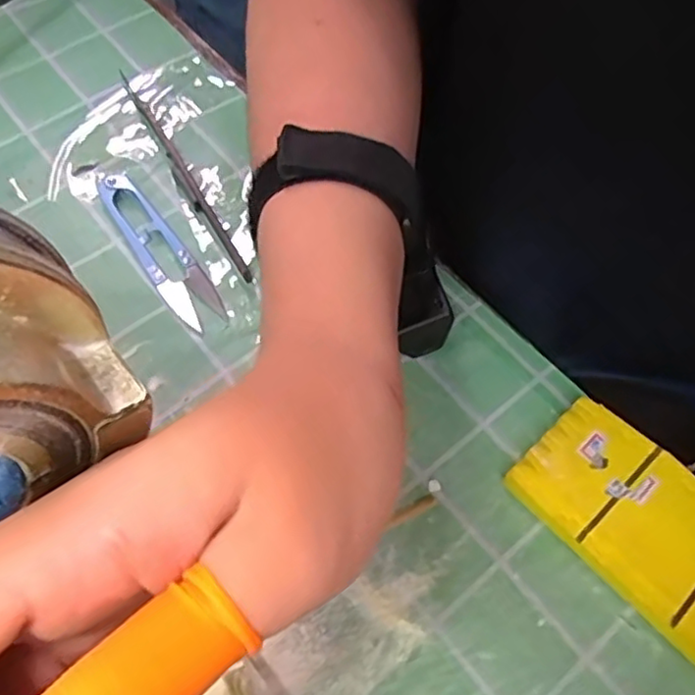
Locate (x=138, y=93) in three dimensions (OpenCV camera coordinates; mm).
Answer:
(-120, -146, 376)

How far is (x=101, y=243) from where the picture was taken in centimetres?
33.9

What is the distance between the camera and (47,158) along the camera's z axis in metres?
0.363

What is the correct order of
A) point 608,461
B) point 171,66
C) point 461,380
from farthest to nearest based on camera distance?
point 171,66 → point 461,380 → point 608,461

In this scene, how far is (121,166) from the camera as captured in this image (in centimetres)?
35.9

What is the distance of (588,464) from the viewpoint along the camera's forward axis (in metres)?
0.285

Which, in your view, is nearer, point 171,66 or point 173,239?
point 173,239

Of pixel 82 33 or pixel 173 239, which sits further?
pixel 82 33

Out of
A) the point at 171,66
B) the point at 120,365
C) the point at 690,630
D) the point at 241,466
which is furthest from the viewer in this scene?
the point at 171,66

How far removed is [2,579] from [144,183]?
0.275 metres

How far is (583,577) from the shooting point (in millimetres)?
275

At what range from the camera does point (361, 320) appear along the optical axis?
192 millimetres

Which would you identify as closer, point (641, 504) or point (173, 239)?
point (641, 504)

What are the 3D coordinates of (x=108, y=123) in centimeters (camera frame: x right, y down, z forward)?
(-13.5, -12.6, 36.9)

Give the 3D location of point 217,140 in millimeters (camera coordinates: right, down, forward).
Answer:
(-74, -118, 373)

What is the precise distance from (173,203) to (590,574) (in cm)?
27.5

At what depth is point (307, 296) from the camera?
0.202 meters

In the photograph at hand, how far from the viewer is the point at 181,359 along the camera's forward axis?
1.021 feet

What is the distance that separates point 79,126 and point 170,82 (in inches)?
2.31

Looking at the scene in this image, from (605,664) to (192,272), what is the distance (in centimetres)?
25.3

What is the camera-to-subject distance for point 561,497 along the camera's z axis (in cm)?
27.7

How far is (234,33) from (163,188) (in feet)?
1.421

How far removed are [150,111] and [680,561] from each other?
0.351m
